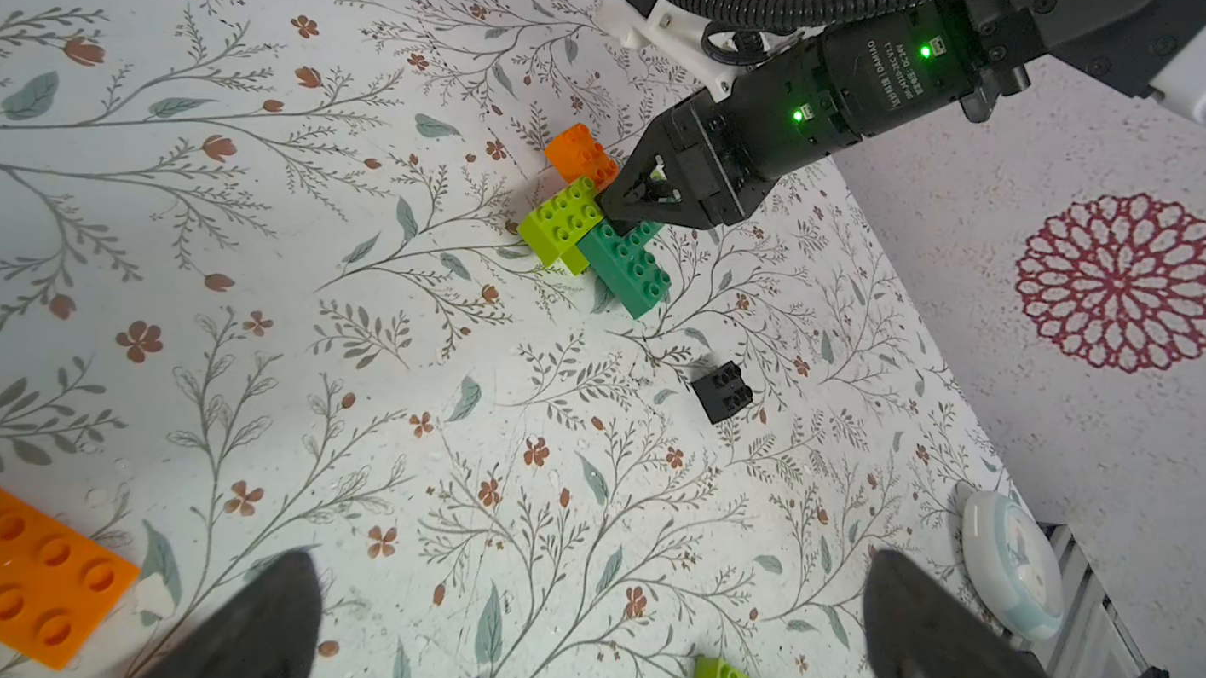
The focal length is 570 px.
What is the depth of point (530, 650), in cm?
28.2
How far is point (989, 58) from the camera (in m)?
0.24
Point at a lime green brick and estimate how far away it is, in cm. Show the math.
Pixel: (551, 229)
Edge pixels: (531, 246), (594, 197)
Apparent span = sqrt((594 - 531)^2 + (246 - 197)^2) = 80 px
Physical span ≈ 5.4 cm
Distance from the camera = focal length * physical span / apparent span = 570 * 5.4 / 80 = 38.5 cm
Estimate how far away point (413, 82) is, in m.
0.40
